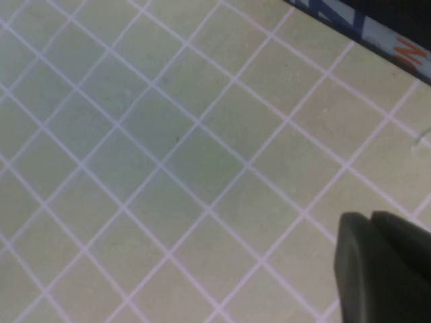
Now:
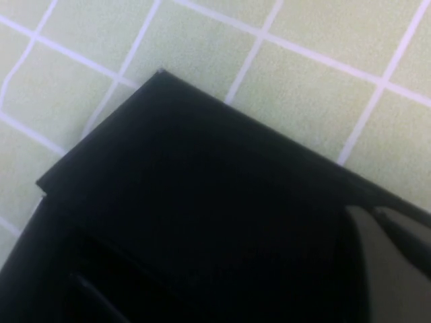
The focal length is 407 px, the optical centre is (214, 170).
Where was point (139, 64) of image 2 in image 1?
out of view
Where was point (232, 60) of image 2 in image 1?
out of view
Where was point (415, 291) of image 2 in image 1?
on the gripper
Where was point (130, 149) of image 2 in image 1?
out of view
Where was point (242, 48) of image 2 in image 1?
out of view
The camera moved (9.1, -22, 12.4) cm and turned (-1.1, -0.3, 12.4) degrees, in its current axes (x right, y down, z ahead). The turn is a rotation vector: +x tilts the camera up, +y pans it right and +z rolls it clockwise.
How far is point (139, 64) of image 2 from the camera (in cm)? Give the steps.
In image 1: out of view, so can't triangulate
Depth ≈ 18.6 cm
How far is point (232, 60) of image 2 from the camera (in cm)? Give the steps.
In image 1: out of view, so can't triangulate
Depth ≈ 17.3 cm
